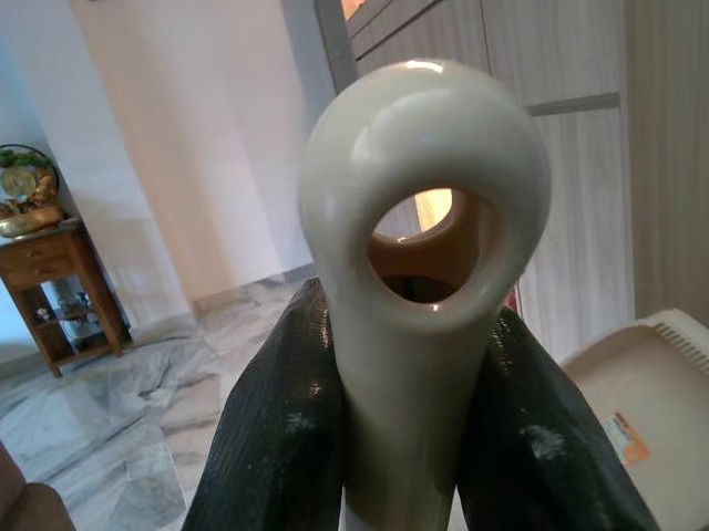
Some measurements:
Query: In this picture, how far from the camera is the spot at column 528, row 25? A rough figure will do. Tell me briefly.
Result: Roughly 85 cm from the viewpoint.
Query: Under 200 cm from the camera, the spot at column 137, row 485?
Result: Yes
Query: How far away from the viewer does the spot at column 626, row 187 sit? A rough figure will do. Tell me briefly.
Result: Close to 77 cm.
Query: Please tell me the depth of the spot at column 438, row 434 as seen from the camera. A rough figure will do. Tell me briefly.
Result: About 6 cm.
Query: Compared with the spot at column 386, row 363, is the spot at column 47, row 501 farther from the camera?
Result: Yes
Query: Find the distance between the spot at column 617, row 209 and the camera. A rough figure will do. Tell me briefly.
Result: It's about 80 cm away.
